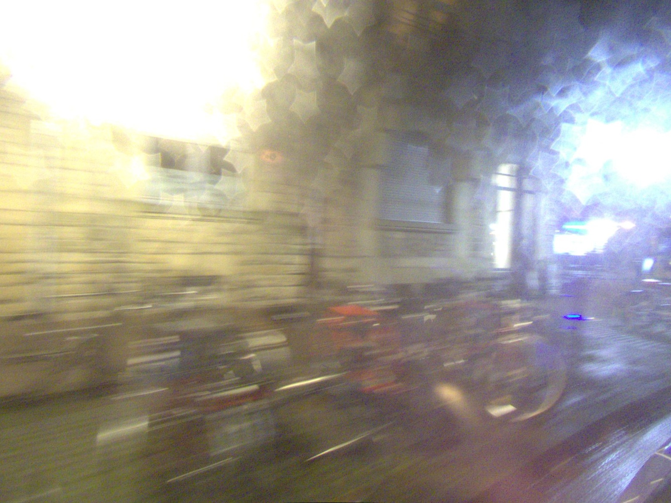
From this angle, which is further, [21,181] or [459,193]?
[459,193]

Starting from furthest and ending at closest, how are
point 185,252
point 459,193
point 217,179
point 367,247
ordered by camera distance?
point 459,193
point 367,247
point 217,179
point 185,252

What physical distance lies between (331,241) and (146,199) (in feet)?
11.5

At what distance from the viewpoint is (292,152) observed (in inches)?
306

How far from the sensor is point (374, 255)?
889 centimetres

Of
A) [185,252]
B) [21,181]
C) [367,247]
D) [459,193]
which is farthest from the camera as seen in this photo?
[459,193]

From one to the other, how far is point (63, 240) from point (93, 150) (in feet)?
4.21

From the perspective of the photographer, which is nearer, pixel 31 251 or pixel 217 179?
pixel 31 251

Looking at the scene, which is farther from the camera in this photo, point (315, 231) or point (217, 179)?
point (315, 231)

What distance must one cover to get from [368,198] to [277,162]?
215 centimetres

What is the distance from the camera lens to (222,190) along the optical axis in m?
7.29

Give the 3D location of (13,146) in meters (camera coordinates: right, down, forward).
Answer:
(-4.17, -1.31, 5.36)

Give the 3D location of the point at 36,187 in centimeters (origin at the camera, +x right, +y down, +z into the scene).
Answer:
(-401, -82, 556)

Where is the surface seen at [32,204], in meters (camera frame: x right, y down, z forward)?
(-4.03, -0.60, 5.52)

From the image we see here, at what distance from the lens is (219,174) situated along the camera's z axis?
7.23 meters

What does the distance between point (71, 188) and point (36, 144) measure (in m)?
0.69

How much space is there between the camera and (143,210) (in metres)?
6.17

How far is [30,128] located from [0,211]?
3.62 feet

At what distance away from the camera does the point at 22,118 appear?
17.7 feet

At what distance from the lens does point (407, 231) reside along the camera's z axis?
30.4ft

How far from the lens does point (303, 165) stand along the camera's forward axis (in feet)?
26.0

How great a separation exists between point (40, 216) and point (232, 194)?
2838 mm

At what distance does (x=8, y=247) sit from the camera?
5.33m
